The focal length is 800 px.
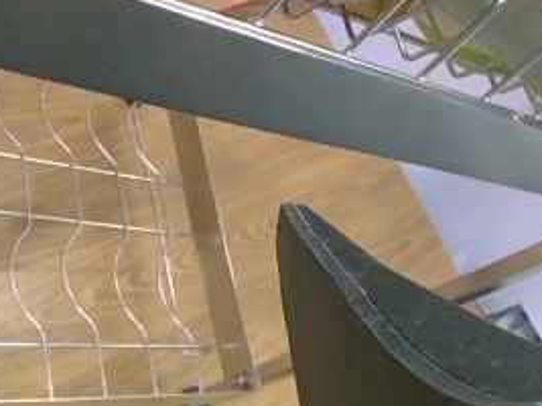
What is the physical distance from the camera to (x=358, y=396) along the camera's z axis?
9.5cm

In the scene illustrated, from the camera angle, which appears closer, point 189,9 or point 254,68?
point 189,9

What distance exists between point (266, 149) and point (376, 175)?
0.576 feet

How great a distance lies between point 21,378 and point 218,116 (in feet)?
1.223

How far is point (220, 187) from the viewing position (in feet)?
2.329

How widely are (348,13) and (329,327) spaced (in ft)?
0.560

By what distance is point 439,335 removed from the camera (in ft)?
0.289

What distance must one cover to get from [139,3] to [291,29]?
79.2cm

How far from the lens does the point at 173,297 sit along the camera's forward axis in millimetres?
611

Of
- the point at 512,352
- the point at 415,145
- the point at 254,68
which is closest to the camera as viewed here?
the point at 512,352

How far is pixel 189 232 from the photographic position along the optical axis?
651 mm

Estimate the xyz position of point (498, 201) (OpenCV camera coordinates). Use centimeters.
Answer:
(25.1, -0.4, 93.8)

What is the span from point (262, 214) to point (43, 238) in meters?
0.241

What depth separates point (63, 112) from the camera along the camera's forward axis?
0.609m

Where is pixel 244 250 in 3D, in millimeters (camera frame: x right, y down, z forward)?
(-24, 40, 698)

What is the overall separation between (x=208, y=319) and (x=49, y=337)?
0.144 meters

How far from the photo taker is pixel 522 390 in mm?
68

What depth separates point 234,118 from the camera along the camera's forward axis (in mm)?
181

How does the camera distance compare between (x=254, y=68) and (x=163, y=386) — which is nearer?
(x=254, y=68)

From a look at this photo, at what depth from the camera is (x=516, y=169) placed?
0.860ft

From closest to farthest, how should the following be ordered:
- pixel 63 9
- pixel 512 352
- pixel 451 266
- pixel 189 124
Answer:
pixel 512 352
pixel 63 9
pixel 189 124
pixel 451 266

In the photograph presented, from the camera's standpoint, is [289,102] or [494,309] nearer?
[289,102]

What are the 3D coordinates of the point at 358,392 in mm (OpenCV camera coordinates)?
(9, 21, 95)
